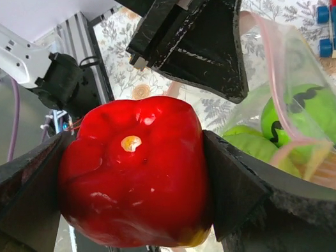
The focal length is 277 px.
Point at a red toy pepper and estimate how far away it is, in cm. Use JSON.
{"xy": [135, 169], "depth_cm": 10.7}
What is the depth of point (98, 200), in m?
0.102
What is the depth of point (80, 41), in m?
0.690
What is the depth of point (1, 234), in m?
0.073
